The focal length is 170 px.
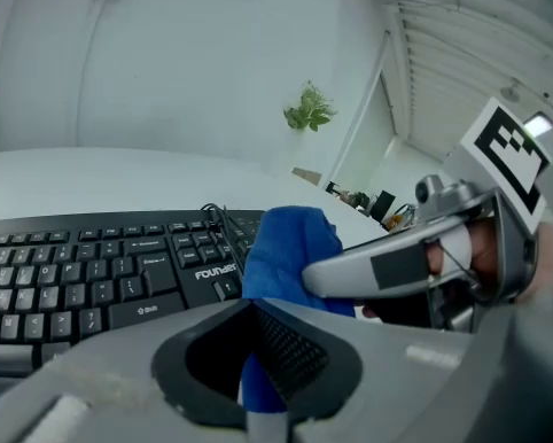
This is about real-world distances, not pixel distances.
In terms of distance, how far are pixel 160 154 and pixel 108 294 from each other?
1.502 ft

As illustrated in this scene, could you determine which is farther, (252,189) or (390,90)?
(390,90)

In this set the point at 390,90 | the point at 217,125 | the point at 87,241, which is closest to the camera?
the point at 87,241

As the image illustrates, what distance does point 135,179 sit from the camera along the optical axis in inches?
9.28

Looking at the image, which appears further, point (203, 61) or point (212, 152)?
point (212, 152)

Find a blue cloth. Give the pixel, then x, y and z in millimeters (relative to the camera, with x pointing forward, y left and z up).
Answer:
[287,247], at (108, -7, -16)

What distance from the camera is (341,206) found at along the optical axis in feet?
1.903

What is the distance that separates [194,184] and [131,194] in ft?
0.412

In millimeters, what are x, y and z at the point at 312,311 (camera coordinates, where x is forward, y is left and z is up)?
(92, -21, -50)

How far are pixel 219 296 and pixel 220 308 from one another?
0.086ft

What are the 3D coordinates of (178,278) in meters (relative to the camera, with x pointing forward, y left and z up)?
(0.111, 0.070, -0.043)

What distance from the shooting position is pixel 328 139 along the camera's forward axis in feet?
4.632

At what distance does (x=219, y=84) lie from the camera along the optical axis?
20.65 inches

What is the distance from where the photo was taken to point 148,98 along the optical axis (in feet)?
1.258

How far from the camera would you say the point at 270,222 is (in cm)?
11.2

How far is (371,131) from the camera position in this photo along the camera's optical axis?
256.9cm

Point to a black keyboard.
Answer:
(47, 269)

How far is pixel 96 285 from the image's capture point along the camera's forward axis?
0.236ft

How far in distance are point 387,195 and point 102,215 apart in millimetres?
5053
